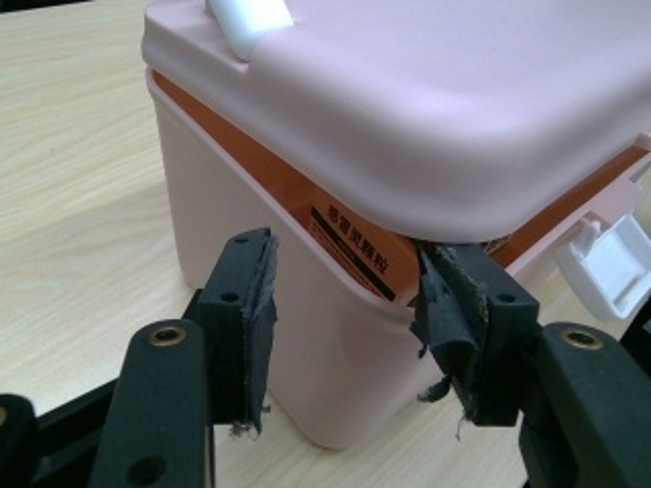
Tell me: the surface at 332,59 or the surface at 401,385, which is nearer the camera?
the surface at 332,59
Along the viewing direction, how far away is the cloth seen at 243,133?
not visible
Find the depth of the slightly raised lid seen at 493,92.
11.6 cm
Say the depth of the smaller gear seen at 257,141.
no smaller gear in this image
